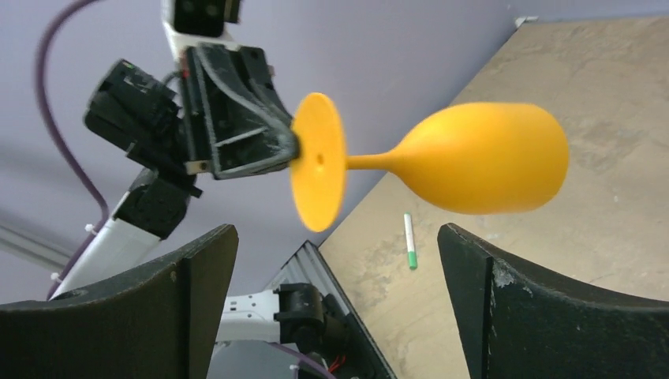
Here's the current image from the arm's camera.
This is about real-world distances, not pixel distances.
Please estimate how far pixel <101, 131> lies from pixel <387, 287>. around 47.2 cm
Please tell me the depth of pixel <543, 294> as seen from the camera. around 7.4 cm
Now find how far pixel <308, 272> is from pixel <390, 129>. around 37.8 cm
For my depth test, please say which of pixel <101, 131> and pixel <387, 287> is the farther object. pixel <387, 287>
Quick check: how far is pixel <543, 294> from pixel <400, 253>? around 56.2 cm
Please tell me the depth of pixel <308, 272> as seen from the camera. around 76.6 cm
